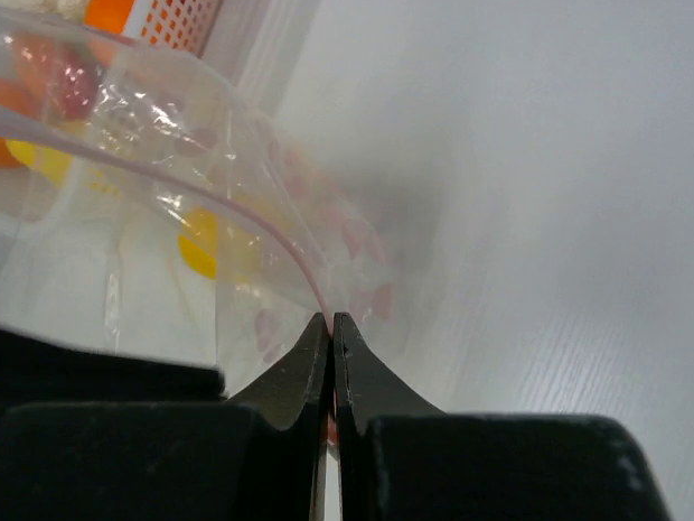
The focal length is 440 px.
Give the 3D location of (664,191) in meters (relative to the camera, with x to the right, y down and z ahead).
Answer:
(0.202, -0.044, 0.278)

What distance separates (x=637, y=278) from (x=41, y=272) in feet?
1.638

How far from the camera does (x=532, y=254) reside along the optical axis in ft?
0.974

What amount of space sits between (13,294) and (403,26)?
0.441 metres

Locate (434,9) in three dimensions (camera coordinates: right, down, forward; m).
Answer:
(0.068, -0.193, 0.335)

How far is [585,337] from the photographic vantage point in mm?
282

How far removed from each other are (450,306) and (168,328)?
23.5cm

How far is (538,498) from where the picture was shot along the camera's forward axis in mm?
30

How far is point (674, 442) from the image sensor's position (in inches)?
10.33

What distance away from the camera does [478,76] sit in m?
0.320

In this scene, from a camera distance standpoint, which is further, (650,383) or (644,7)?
(644,7)

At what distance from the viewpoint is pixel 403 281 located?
32.0 cm

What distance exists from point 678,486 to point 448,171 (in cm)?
24.2

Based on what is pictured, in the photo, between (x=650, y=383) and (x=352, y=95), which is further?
(x=352, y=95)

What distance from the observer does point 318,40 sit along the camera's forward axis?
14.23 inches

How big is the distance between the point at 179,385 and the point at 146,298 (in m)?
0.304

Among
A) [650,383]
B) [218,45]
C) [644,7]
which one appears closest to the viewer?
[650,383]

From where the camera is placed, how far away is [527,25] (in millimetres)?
314

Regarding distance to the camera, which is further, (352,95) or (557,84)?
(352,95)

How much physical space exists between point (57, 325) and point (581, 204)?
0.454m

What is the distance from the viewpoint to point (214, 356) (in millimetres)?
353

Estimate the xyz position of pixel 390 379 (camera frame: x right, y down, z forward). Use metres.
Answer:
(0.009, 0.025, 0.093)

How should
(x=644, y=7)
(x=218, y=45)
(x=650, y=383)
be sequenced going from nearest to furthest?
1. (x=650, y=383)
2. (x=644, y=7)
3. (x=218, y=45)
